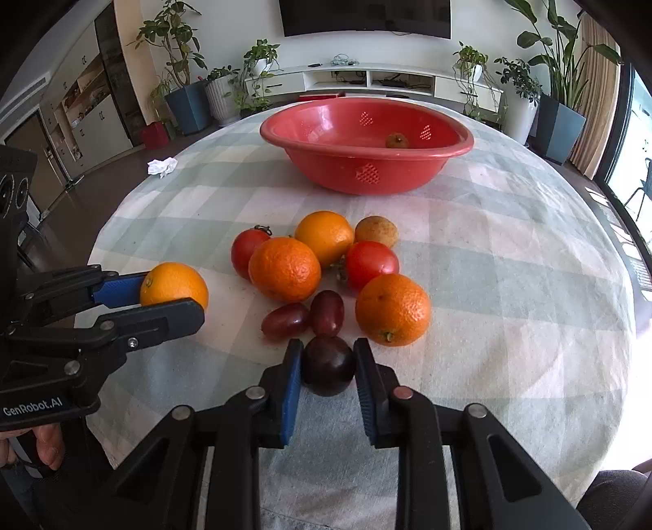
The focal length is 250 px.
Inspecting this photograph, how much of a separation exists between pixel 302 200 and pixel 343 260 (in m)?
0.095

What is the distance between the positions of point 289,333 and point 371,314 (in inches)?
1.84

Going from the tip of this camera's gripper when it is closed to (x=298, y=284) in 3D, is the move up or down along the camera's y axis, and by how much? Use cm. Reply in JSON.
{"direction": "up", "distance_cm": 3.6}

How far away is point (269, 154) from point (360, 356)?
0.275 m

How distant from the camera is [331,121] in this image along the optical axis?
25.8 centimetres

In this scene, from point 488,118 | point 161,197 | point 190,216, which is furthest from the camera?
point 488,118

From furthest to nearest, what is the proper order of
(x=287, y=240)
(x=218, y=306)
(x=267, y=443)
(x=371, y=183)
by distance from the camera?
(x=371, y=183) → (x=218, y=306) → (x=287, y=240) → (x=267, y=443)

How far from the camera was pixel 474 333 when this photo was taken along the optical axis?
0.127 meters

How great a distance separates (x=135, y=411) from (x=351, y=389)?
13.6cm

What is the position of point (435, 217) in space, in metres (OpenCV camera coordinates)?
(0.088, -0.053, 0.186)

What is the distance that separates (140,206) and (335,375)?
1.061 feet

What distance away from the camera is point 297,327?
0.432ft

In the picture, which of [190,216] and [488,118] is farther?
[488,118]

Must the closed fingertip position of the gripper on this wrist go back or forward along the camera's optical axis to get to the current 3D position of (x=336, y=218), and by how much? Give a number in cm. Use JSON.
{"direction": "forward", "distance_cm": 2.1}

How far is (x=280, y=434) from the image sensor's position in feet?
0.219

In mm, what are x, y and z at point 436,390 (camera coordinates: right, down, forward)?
(56, 55, 111)

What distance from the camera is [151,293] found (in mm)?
103

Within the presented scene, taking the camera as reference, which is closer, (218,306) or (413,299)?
(413,299)

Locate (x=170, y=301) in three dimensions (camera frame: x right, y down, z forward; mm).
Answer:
(-72, 8, 99)

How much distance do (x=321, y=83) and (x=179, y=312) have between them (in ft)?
7.633

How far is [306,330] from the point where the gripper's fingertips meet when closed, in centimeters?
1.8

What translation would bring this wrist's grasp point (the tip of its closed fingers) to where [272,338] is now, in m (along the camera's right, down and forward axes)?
(-0.031, -0.006, 0.004)

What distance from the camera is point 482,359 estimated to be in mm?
117

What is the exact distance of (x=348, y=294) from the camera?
15.1 cm

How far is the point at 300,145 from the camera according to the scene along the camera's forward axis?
0.486 ft

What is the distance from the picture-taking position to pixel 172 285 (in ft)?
0.352

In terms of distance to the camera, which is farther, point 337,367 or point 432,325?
point 432,325
